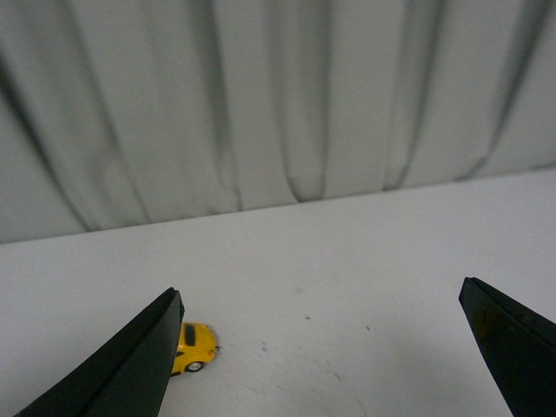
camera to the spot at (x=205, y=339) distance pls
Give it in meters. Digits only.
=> 0.343
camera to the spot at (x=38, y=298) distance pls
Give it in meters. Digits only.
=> 0.446
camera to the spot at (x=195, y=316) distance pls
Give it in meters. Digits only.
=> 0.403
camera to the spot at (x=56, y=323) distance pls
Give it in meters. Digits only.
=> 0.412
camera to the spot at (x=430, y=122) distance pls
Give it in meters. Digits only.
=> 0.465
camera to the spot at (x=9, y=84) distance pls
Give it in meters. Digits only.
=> 0.388
